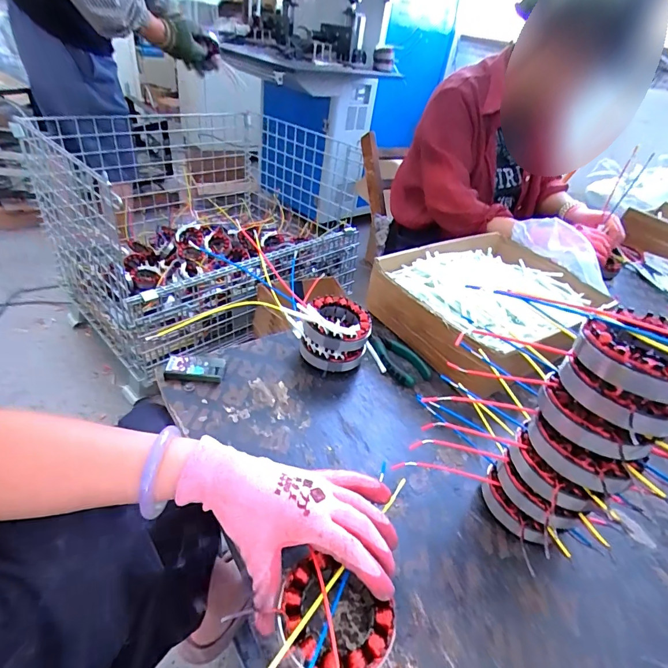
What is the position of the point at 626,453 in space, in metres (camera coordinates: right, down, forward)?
(0.219, 0.089, 0.308)

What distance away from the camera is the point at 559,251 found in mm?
701

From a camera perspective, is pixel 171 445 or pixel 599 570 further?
pixel 599 570

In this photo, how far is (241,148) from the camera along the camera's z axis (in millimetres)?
1643

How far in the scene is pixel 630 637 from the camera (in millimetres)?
346

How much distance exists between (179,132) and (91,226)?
63.2 cm

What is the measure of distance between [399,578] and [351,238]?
1158 millimetres

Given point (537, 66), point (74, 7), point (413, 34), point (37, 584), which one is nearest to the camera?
point (37, 584)

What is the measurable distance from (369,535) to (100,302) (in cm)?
116.9

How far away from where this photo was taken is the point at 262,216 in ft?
5.481

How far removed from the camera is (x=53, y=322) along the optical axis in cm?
139.2

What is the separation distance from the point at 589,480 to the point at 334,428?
249 millimetres

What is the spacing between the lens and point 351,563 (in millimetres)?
300

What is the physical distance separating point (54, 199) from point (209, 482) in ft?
4.037

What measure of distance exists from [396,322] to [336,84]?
1441 mm

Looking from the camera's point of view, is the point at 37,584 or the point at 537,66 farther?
the point at 537,66

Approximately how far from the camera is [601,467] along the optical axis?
0.315 m

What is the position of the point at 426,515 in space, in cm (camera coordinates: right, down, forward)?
(9.0, 17.8, 40.4)

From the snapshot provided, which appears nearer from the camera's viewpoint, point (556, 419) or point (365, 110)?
point (556, 419)

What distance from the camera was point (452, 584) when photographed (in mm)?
357

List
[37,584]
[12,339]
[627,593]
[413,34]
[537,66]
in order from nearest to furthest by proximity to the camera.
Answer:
[37,584]
[627,593]
[537,66]
[12,339]
[413,34]

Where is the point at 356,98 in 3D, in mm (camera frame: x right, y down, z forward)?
(97, -996, 1746)

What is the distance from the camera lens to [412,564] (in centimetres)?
36.5
